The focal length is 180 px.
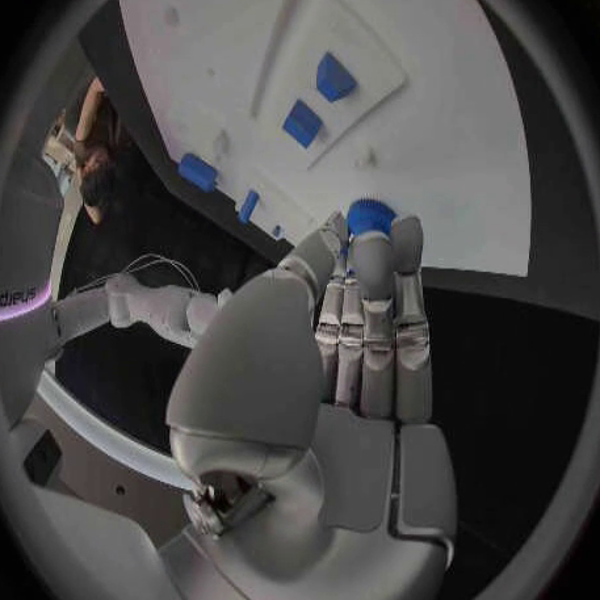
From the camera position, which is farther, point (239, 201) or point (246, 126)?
point (239, 201)

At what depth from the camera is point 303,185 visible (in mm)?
183

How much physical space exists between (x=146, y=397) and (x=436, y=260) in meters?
1.39

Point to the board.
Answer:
(469, 167)

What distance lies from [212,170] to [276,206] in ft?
0.38

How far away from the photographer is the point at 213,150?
0.523 ft

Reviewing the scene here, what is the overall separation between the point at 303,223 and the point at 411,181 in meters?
0.17

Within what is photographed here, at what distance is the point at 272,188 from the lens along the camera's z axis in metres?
0.21

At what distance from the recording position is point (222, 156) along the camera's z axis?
0.648ft

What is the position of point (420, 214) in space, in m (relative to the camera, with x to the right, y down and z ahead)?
(0.107, -0.060, 0.129)

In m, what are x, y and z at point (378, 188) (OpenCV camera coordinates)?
(0.068, -0.077, 0.134)

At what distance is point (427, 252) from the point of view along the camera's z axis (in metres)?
0.16

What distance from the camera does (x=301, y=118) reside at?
9.1 cm

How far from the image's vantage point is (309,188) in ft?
0.60

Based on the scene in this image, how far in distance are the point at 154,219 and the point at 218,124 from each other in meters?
1.07

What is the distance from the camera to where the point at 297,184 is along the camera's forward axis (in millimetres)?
185

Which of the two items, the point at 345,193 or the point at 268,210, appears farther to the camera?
the point at 268,210

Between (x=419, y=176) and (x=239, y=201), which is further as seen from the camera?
(x=239, y=201)
